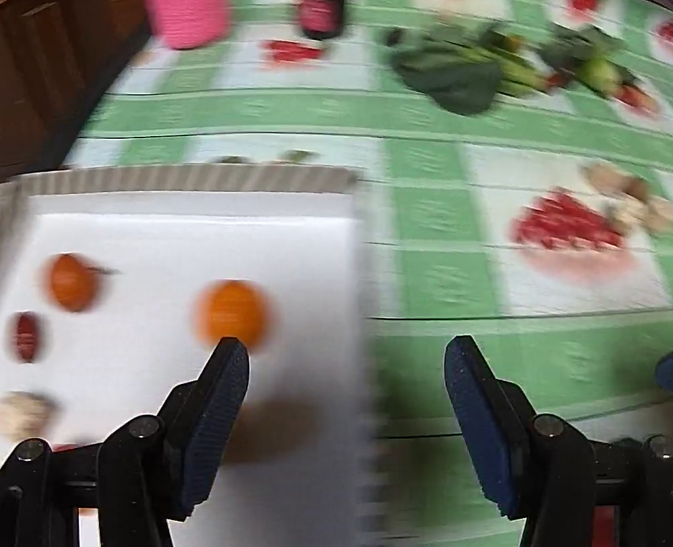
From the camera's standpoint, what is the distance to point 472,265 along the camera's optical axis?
224 millimetres

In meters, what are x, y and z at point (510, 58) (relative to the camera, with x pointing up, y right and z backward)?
(0.193, 0.159, -0.317)

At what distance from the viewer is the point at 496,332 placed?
0.662ft

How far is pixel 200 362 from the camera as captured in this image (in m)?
0.186

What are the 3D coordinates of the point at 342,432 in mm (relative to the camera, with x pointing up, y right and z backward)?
(-69, 2, -171)

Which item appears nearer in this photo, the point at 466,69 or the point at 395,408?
the point at 395,408

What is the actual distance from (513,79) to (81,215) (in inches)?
13.88

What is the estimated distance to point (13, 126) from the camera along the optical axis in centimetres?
106.6

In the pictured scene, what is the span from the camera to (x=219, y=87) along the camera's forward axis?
315 millimetres

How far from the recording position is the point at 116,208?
227mm

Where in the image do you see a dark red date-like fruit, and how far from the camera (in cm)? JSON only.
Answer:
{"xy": [26, 337], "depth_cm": 17.2}

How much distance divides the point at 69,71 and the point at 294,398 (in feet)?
4.707

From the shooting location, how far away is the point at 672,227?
0.247m

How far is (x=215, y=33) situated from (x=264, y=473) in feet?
1.272

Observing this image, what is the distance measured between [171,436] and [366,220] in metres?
0.183

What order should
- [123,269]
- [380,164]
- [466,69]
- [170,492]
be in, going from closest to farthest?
[170,492], [123,269], [380,164], [466,69]

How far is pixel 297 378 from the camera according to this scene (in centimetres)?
18.4

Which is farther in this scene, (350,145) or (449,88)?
(449,88)
